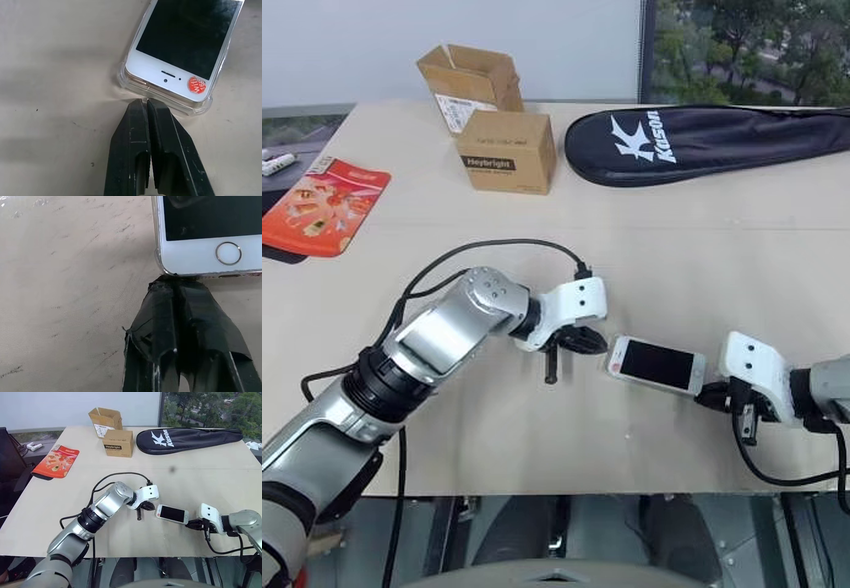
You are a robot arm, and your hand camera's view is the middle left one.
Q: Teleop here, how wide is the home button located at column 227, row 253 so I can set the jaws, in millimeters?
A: about 11 mm
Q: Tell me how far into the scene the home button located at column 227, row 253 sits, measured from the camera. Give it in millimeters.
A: about 90 mm
